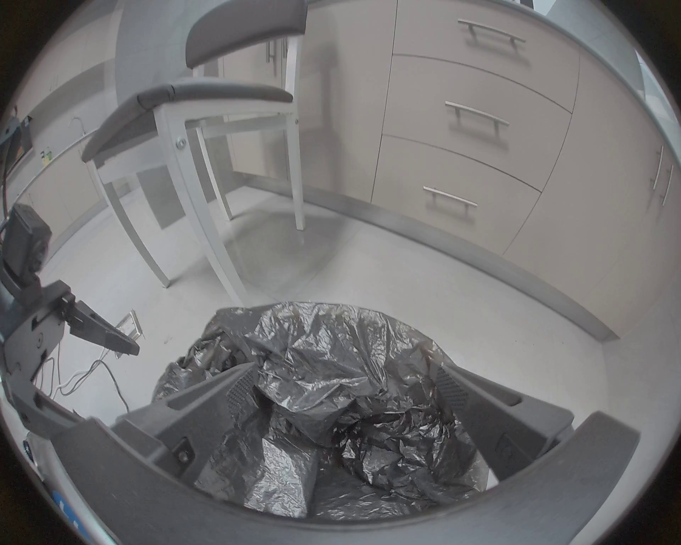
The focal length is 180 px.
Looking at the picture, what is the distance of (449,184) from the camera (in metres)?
0.42

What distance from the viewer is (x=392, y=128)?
40.7cm

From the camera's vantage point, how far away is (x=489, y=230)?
429mm

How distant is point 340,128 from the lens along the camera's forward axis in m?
0.47

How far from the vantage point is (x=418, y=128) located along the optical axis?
37.4 cm

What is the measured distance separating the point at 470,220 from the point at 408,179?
0.21 m

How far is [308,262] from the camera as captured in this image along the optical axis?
0.54m

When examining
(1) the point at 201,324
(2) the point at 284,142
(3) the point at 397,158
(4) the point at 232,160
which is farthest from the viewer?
(4) the point at 232,160

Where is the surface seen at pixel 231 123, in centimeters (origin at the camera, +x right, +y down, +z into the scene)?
(-31.4, -42.9, 39.1)

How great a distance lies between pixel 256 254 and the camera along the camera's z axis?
0.56m

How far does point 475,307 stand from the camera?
455 millimetres

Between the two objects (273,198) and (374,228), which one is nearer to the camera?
(374,228)

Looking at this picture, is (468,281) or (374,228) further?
(374,228)

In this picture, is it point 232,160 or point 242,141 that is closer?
point 242,141

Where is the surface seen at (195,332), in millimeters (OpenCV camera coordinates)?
(-344, 144, 356)

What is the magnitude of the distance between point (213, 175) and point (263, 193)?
347 millimetres

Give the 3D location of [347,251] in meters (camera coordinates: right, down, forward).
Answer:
(0.025, -0.068, 0.589)

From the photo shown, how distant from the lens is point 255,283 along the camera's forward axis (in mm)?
475

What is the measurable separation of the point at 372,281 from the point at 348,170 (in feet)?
1.21

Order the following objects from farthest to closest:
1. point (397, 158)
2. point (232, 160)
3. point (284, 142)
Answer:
point (232, 160)
point (284, 142)
point (397, 158)

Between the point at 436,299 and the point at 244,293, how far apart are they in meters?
0.48

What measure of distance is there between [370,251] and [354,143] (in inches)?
13.52

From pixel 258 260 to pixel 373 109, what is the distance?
550 millimetres
